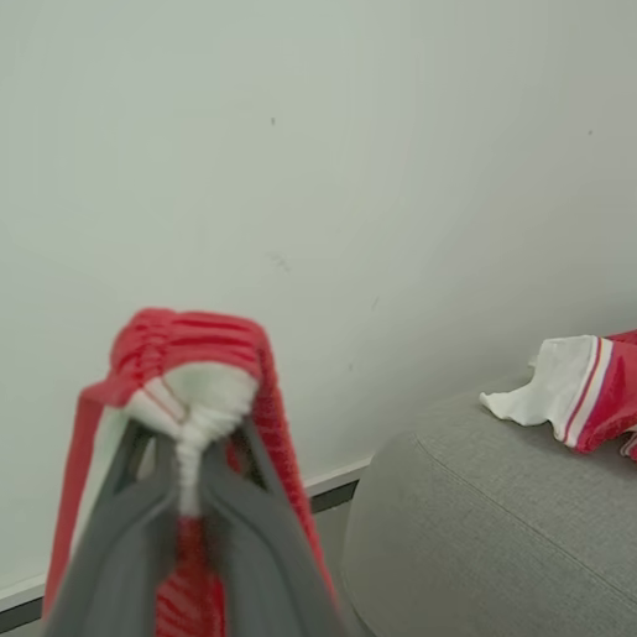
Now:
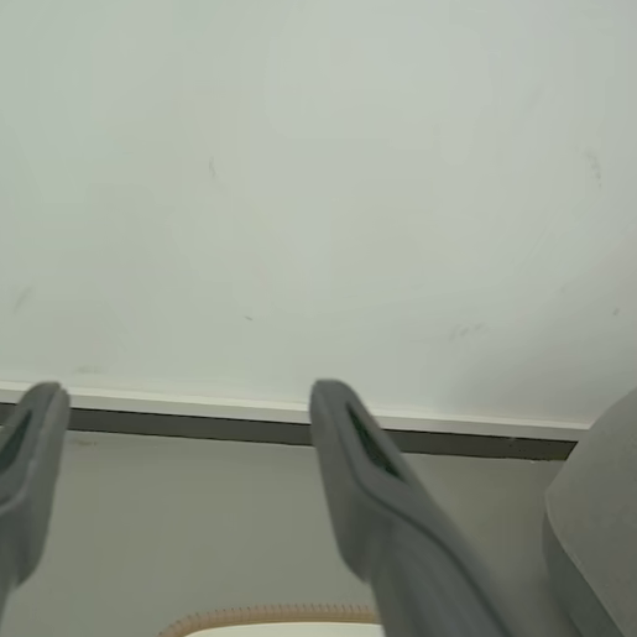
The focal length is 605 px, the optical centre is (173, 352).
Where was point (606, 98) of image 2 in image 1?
[262, 209]
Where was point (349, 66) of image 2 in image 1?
[13, 254]
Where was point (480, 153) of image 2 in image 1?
[172, 288]
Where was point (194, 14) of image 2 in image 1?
out of view
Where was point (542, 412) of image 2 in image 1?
[323, 470]
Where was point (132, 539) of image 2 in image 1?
out of view
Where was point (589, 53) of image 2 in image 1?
[232, 179]
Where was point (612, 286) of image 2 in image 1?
[335, 350]
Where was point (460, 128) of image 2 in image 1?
[144, 273]
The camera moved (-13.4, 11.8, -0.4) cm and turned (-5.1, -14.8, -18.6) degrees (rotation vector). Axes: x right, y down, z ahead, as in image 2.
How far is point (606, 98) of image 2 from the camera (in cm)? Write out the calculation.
Match in image 1: (262, 209)
Lens distortion: too large to triangulate
Depth ≈ 63.0 cm
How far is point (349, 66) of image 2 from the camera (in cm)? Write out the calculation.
Match in image 1: (13, 254)
Lens distortion: small
Corrected for the turn = (13, 254) rotated by (5.1, 14.8, 18.6) degrees = (216, 181)
Shift in x = 216 - 349 = -133 px
Pixels from centre = 216 - 173 = 43 px
Depth = (focal length × move right - pixels from centre × move ahead) / shift = (605 × (-13.4) - 43 × (-0.4)) / (-133) = (-8107 - (-17.2)) / (-133) = -8089.8 / (-133) = 60.8 cm
